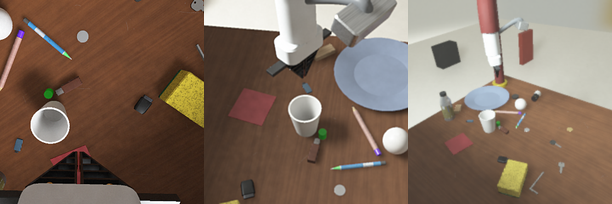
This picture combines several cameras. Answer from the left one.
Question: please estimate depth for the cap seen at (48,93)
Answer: Approximately 0.407 m

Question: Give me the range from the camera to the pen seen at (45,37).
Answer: Approximately 0.388 m

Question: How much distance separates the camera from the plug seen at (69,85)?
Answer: Approximately 0.415 m

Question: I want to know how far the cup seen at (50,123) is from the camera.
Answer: Approximately 0.433 m

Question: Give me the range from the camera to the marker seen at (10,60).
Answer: Approximately 0.388 m

